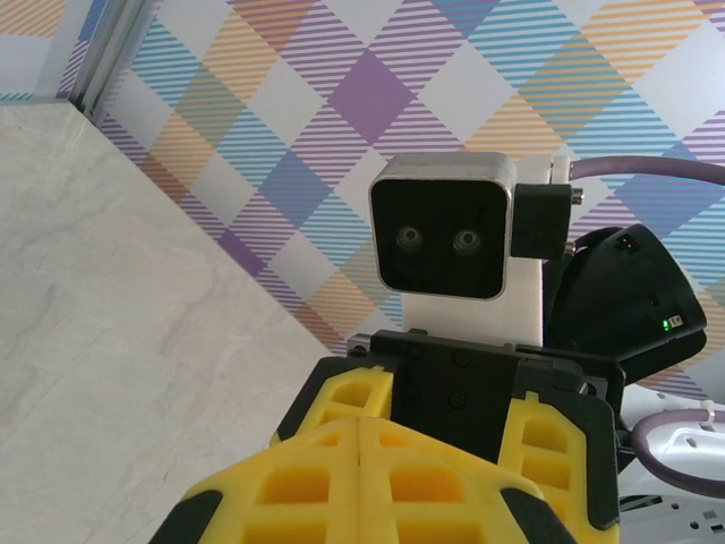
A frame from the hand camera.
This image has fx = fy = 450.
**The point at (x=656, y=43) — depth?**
489mm or so.

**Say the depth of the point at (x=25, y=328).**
405mm.

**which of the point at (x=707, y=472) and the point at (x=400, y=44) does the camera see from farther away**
The point at (x=400, y=44), by depth.

